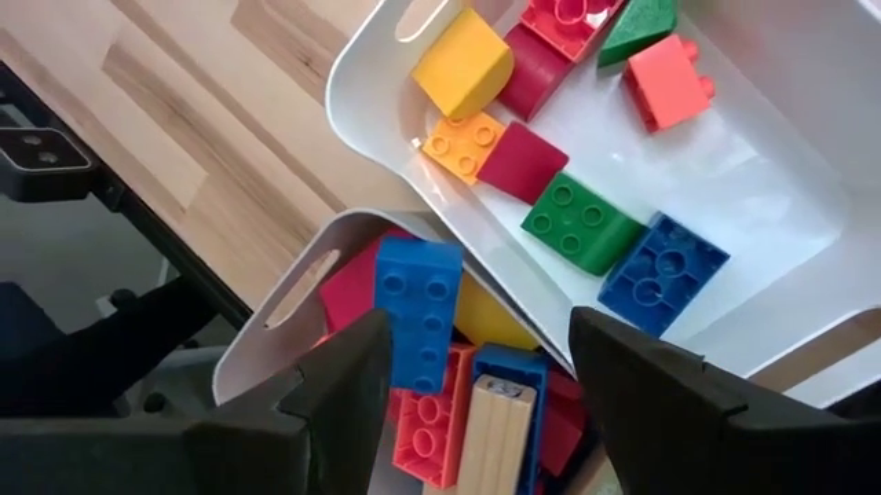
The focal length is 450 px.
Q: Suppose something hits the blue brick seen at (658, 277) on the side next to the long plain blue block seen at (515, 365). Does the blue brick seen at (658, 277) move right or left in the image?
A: Right.
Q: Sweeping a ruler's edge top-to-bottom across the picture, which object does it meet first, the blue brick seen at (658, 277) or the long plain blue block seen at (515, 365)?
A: The blue brick.
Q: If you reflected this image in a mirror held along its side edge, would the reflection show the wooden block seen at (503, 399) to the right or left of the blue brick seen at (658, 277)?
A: Right.
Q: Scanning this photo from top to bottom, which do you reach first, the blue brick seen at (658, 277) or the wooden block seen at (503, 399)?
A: The blue brick.
